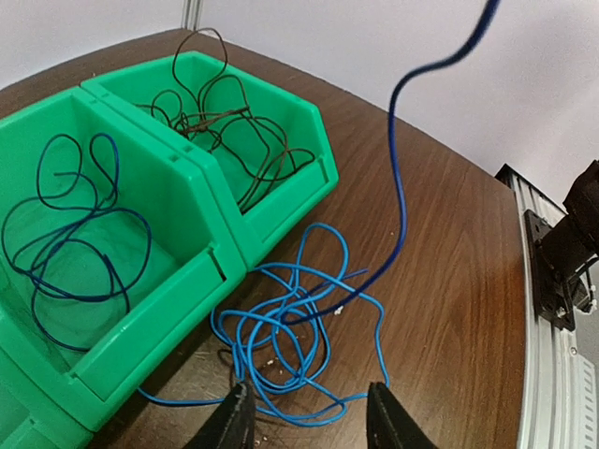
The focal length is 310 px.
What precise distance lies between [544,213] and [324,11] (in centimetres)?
50.5

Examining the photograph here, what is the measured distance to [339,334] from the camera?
20.0cm

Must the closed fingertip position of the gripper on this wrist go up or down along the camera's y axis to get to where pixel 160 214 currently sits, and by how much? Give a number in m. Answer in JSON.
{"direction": "up", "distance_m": 0.064}

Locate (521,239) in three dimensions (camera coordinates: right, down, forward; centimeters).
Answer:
(28.3, 0.8, 35.0)

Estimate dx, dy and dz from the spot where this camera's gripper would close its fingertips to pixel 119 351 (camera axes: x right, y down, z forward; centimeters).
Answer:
(-8.2, -0.2, 2.0)

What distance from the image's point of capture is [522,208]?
0.410 metres

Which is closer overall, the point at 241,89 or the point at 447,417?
the point at 447,417

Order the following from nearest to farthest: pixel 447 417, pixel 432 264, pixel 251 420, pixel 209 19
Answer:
1. pixel 251 420
2. pixel 447 417
3. pixel 432 264
4. pixel 209 19

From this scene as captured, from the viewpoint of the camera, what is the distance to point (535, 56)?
0.342m

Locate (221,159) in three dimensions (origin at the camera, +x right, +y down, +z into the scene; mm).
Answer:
(-78, -68, 276)

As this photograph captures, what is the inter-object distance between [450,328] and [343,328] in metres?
0.094

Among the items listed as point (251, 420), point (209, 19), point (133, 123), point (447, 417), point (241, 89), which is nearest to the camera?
point (251, 420)

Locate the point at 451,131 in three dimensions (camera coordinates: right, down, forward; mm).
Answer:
(251, -178, 487)

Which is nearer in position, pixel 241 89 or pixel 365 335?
pixel 365 335

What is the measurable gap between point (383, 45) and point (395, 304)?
0.426 metres

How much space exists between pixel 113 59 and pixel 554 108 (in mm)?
699

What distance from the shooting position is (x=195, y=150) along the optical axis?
0.152m

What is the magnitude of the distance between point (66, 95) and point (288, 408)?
0.809 feet

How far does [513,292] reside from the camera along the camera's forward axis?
0.911 ft

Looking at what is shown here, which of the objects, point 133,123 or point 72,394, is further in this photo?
point 133,123

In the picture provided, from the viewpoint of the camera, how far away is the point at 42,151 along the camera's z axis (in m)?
0.160

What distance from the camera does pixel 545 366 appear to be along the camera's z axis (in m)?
0.224

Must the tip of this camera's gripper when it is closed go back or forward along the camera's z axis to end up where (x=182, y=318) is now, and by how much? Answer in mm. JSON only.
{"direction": "forward", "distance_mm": 48}

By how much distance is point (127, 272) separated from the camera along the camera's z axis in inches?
7.08

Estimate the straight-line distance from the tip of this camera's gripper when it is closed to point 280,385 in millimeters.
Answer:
81

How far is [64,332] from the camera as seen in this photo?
14.0cm

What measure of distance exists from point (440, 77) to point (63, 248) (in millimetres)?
537
